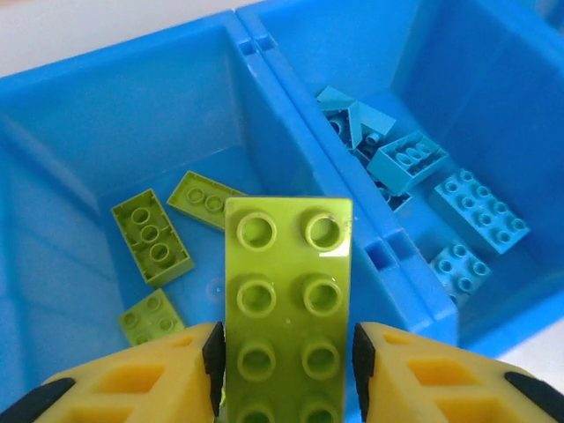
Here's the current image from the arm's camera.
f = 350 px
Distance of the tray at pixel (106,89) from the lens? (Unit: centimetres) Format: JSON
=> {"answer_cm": 19.9}
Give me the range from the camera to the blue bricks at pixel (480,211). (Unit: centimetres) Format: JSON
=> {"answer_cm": 24.7}
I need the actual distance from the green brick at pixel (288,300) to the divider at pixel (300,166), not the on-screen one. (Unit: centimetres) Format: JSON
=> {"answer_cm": 9.3}
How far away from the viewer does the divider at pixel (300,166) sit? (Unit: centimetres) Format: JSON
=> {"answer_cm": 16.9}
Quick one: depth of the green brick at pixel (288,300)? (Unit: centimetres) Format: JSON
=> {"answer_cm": 8.7}
